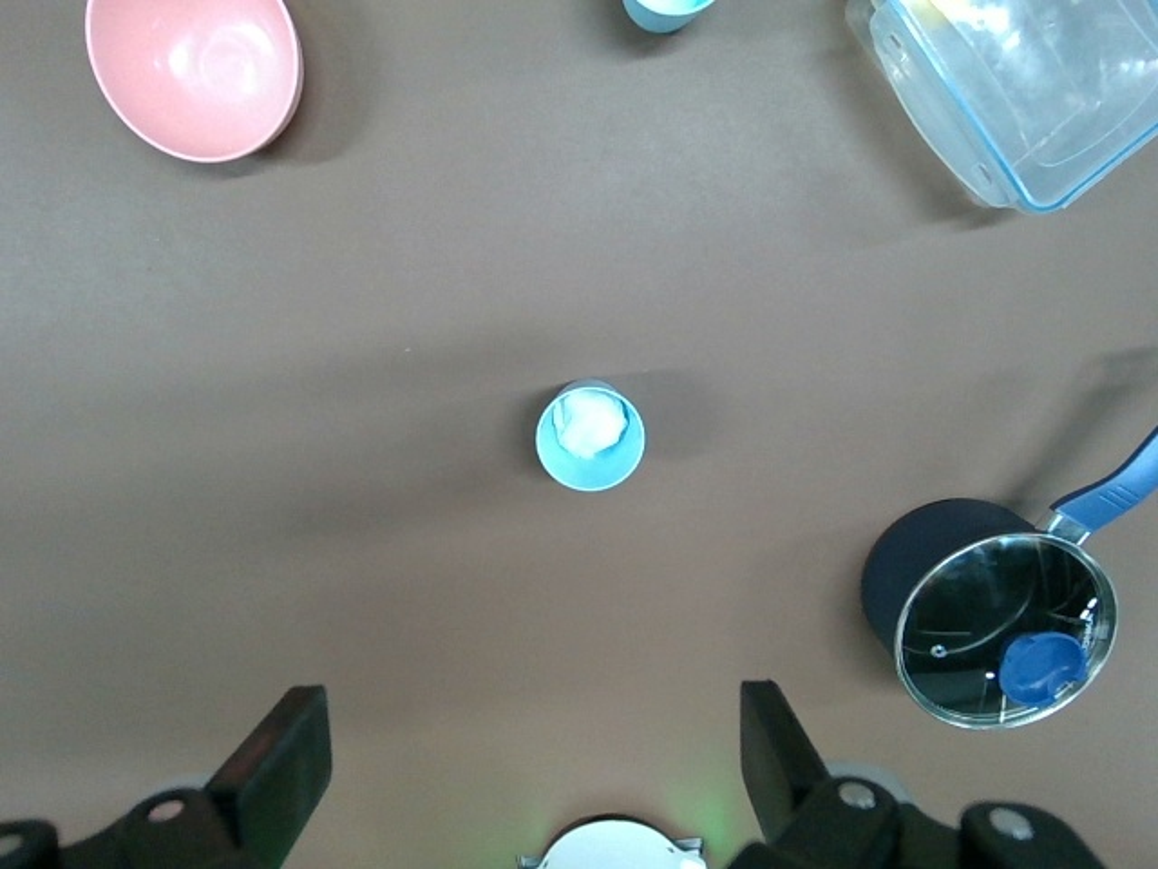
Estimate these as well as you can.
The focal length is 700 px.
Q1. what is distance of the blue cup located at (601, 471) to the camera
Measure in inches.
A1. 21.5 inches

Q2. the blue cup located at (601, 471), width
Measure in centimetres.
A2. 8.5 centimetres

